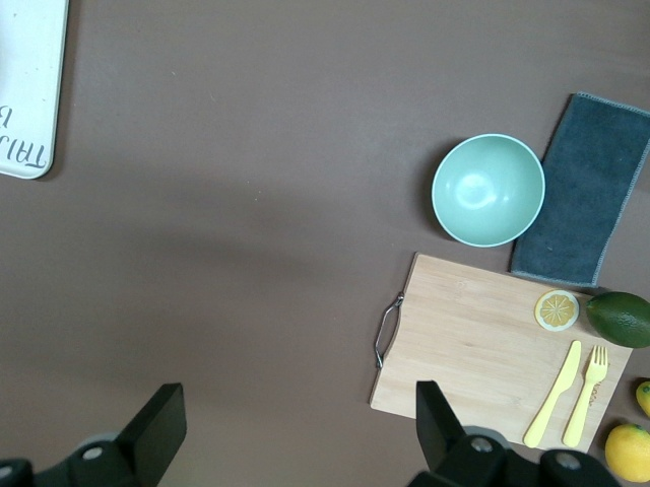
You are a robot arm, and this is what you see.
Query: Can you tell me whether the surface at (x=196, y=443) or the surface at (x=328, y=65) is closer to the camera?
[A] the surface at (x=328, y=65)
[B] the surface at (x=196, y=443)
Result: A
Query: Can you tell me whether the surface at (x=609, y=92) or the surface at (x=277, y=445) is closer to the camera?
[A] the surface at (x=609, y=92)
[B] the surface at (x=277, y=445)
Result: A
